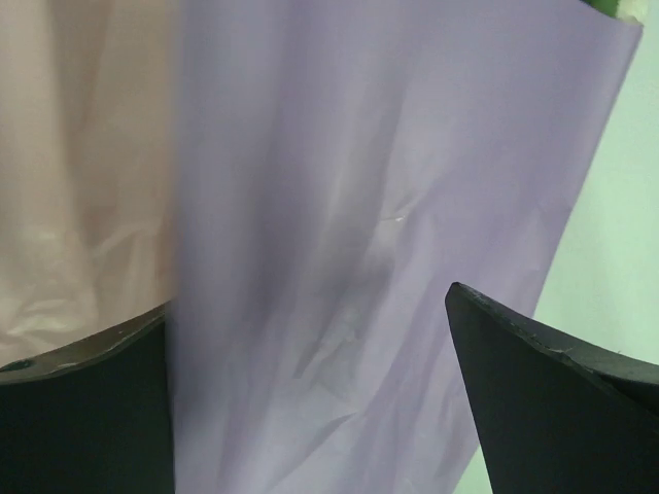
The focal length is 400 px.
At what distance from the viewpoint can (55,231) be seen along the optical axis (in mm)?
172

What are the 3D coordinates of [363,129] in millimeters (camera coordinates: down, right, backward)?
(-70, 17, -233)

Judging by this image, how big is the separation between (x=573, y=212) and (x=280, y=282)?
0.802 feet

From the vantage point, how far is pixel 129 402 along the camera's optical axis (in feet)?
0.287

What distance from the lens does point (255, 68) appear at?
8.30 inches

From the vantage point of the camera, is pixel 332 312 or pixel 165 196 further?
pixel 332 312

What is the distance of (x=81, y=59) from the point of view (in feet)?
0.588

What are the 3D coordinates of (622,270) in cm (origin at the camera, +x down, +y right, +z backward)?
(1.7, 24.7, -34.1)

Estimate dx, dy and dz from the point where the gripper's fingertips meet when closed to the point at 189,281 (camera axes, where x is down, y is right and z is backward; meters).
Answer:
(-0.002, -0.069, -0.045)

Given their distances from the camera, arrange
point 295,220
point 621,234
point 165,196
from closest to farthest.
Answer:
point 165,196
point 295,220
point 621,234

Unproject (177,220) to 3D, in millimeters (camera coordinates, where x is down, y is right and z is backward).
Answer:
(-14, -76, -194)

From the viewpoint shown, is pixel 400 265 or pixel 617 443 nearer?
pixel 617 443

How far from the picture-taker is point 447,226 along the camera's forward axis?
0.260m

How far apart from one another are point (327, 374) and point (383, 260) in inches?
2.80

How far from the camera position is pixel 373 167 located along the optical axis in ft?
0.769

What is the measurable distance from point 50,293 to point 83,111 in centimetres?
8.2

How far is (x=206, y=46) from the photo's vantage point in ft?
0.662

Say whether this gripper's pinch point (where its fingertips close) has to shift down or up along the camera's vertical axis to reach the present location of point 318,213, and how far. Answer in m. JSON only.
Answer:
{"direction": "up", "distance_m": 0.037}

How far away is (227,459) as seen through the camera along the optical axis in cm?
19.9

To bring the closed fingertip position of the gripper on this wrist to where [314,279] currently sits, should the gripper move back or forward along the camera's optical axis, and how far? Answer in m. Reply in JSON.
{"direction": "forward", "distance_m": 0.073}

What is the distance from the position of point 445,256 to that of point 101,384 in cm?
21.8

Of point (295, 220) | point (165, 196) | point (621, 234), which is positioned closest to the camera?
point (165, 196)

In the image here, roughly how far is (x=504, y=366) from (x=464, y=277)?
0.170m

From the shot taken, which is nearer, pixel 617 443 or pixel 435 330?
pixel 617 443

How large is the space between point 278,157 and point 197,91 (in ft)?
0.169

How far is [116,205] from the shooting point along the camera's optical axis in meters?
0.183

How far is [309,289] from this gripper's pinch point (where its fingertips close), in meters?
0.073
